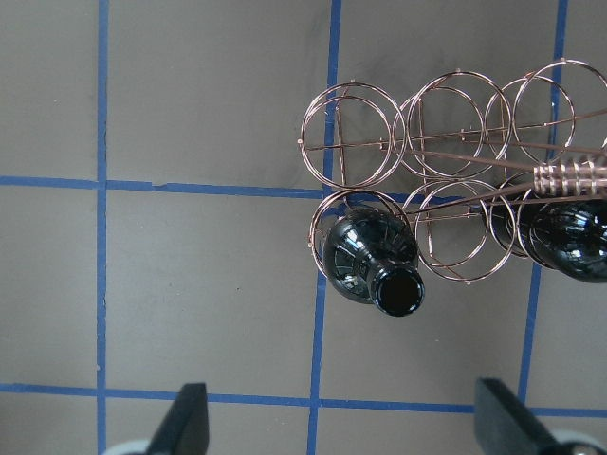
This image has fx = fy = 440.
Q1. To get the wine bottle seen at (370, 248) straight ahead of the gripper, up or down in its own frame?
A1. up

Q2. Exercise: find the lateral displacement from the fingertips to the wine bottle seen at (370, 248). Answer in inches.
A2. right: 1.3 in

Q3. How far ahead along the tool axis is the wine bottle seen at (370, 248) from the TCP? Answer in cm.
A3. 14.7 cm

